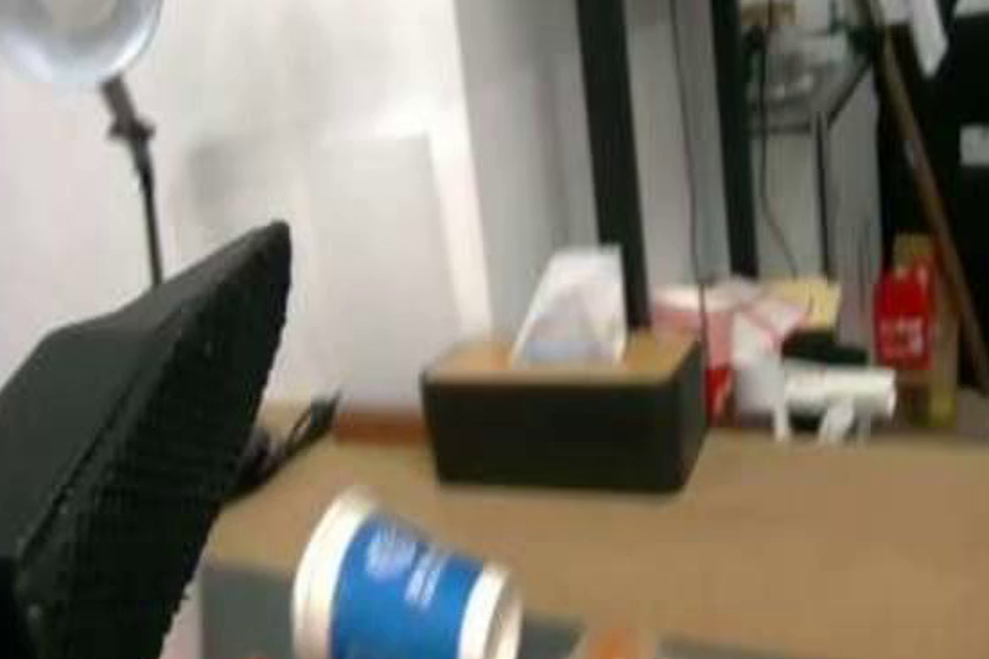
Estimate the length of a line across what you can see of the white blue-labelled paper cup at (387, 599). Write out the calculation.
Real size ≈ 13.5 cm
Edges: (295, 581), (519, 626)
Size in the image = √((519 − 295)² + (626 − 581)²) = 228 px
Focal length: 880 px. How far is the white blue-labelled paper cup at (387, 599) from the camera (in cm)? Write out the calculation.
Distance from the camera = focal length × real size ÷ size in the image = 880 × 13.5 ÷ 228 = 52.1 cm
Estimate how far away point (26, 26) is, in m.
0.621
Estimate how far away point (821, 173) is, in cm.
172.5
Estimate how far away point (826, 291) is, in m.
1.293
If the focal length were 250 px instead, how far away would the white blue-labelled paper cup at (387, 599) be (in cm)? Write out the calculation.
Distance from the camera = focal length × real size ÷ size in the image = 250 × 13.5 ÷ 228 = 14.8 cm
